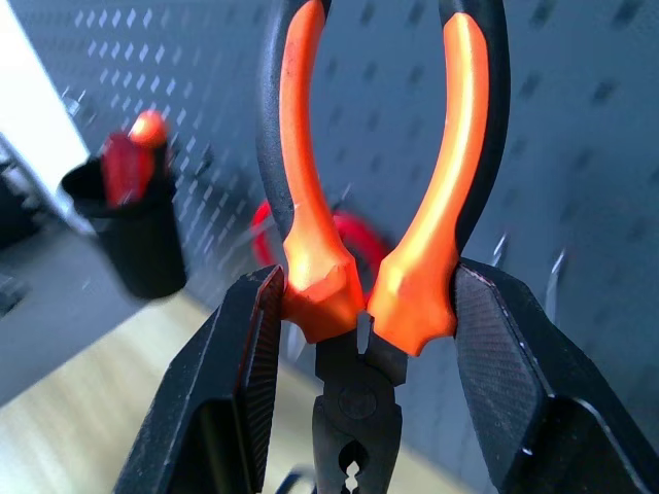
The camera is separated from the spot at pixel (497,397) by 2.8 inches.
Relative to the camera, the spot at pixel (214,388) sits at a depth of 2.4 inches.
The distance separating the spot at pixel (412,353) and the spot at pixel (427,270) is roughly 0.8 inches.
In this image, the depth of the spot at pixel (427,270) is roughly 3.4 inches.
